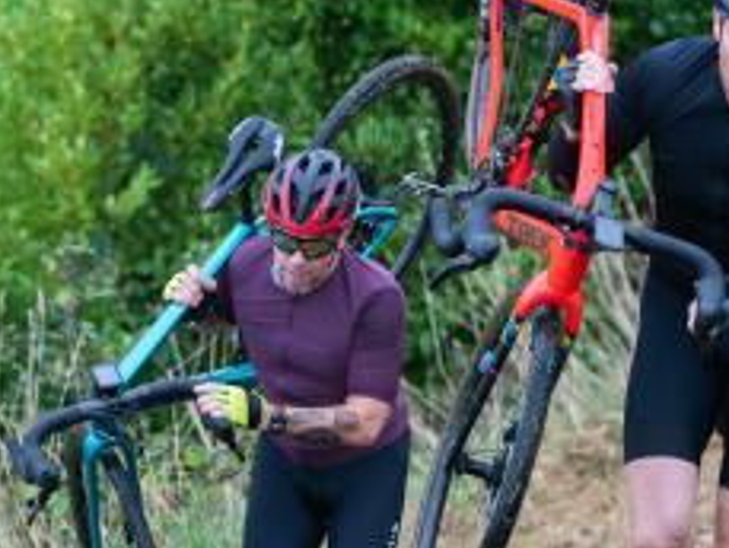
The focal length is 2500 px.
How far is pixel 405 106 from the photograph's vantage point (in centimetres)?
1269

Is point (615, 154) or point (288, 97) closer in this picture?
point (615, 154)

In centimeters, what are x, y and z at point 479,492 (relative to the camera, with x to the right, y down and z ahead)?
(47, 89, 1019)

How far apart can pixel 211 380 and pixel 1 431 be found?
4099 mm

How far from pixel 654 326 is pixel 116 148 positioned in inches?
247

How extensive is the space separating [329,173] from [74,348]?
3.18 metres

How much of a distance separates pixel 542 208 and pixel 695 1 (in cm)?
768

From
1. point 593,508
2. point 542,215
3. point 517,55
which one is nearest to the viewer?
point 542,215

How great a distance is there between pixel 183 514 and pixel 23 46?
3.95 meters

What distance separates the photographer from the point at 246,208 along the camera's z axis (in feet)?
26.3

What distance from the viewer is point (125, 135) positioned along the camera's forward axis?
496 inches

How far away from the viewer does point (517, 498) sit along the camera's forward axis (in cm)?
652

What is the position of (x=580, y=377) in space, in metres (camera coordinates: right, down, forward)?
(1.08, 0.52, 12.42)

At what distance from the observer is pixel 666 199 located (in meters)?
6.74

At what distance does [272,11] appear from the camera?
12824 mm

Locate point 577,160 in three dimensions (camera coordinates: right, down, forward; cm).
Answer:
(58, -31, 678)

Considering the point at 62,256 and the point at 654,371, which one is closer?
the point at 654,371

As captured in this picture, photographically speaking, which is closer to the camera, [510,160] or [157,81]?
[510,160]

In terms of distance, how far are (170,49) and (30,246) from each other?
1241 mm

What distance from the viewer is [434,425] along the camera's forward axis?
12.4 m

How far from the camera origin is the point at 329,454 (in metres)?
7.49

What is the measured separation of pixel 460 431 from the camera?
7.18 meters

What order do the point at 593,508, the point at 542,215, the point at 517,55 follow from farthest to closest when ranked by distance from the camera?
the point at 593,508 → the point at 517,55 → the point at 542,215
